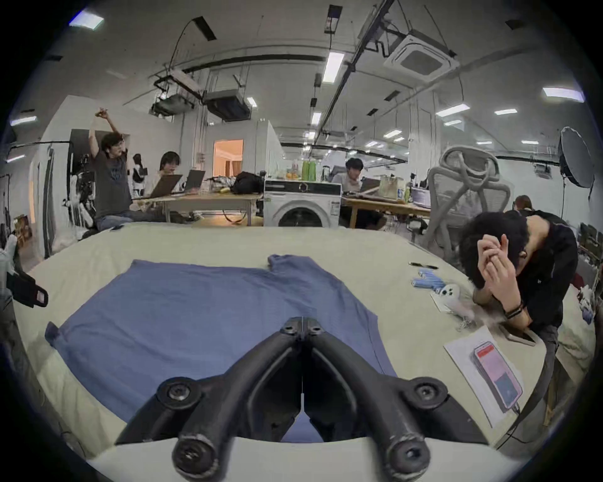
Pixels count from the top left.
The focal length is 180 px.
how far away is the surface at (402,207) from the surface at (285,192)
Answer in m.
Answer:
Around 0.95 m
how far away is the surface at (294,120) from the surface at (321,114)
Answer in m.
Answer:
Around 1.23 m
how far away is the surface at (378,218) from the surface at (190,345)
Answer in m.
Answer:
Around 2.17 m
am i right that the surface at (321,114) is further from camera than the surface at (285,192)
Answer:
Yes
